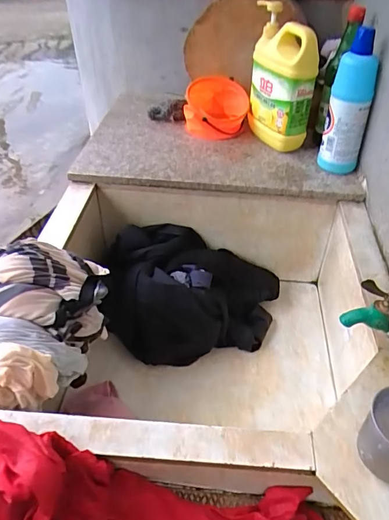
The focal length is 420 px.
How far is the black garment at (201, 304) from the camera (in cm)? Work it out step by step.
Edge pixels: (107, 295), (279, 295)
Actual size ≈ 31.9 cm
Size in the image = 279 − 107 = 172 px
Distance = focal length × actual size / size in the image = 420 × 31.9 / 172 = 77.9 cm
